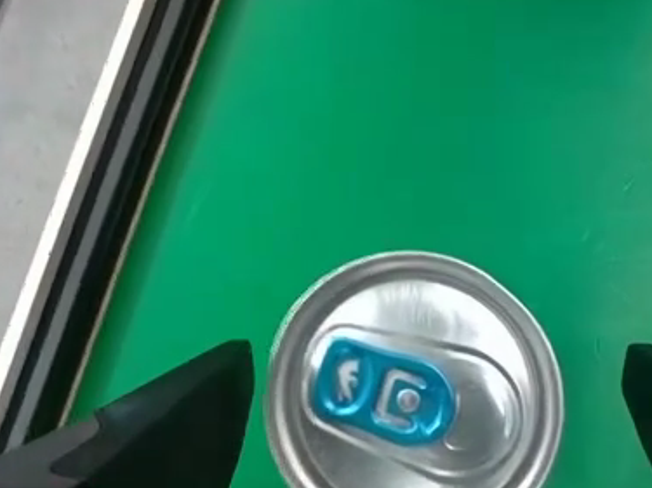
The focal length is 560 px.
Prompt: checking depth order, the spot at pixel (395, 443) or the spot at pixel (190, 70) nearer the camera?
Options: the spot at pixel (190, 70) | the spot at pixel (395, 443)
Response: the spot at pixel (395, 443)

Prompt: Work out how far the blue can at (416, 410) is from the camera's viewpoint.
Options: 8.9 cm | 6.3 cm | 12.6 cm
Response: 8.9 cm

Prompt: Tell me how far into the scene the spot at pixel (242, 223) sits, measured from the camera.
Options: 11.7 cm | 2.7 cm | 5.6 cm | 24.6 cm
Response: 24.6 cm

